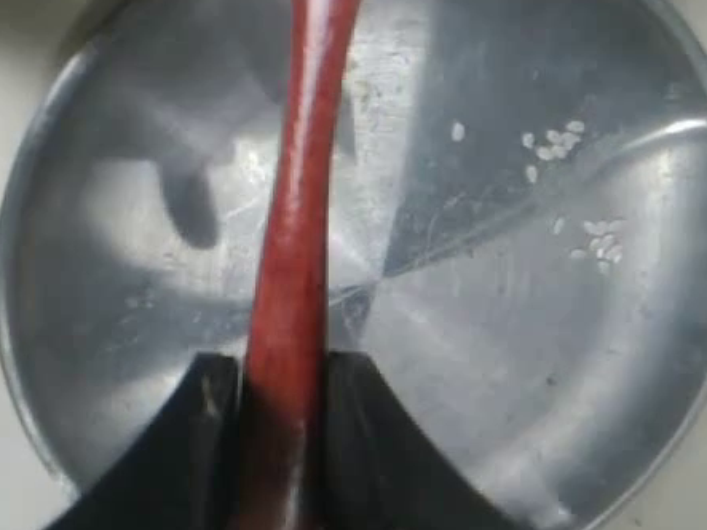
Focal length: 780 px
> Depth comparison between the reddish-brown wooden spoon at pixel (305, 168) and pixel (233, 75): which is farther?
Pixel (233, 75).
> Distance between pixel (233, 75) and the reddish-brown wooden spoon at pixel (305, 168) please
3.8 in.
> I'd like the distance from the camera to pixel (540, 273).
9.2 in.
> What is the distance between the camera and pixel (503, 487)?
9.9 in.
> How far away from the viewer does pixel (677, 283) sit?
9.3 in.
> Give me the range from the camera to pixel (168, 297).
8.3 in.
